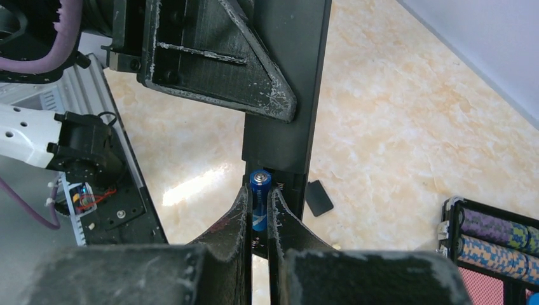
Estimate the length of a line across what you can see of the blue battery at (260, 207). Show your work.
True span ≈ 3.2 cm
Edges: (260, 169), (260, 231)
Span in pixels = 231 - 169 = 62 px
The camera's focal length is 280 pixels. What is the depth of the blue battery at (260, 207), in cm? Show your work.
Depth = focal length × true span / span in pixels = 280 × 3.2 / 62 = 14.5 cm
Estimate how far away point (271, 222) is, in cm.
9.6
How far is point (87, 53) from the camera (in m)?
0.619
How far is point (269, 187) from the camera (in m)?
0.135
